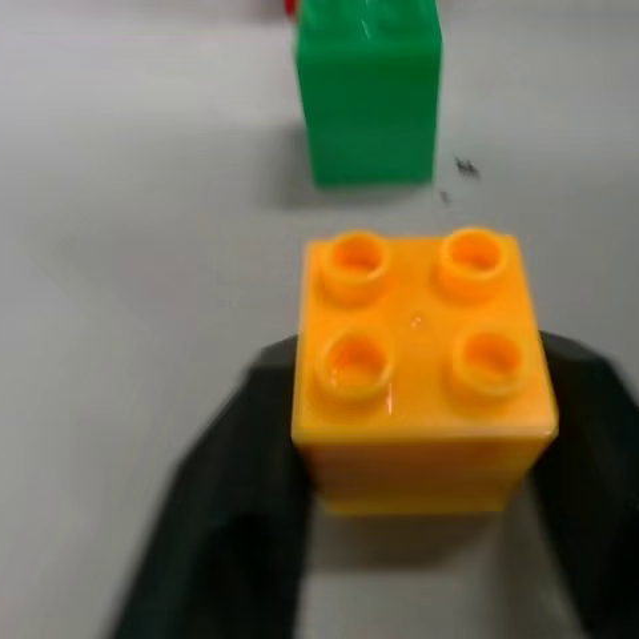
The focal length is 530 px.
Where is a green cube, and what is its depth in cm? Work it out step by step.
Location: (369, 53)
Edge pixels: (301, 93), (438, 93)
Size in the image = 438 − 301 = 137 px
Physical size ≈ 2.9 cm
Distance = focal length × physical size / size in the image = 530 × 2.9 / 137 = 11.2 cm
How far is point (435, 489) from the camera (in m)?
0.080
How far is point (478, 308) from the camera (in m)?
0.075
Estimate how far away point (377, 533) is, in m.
0.083
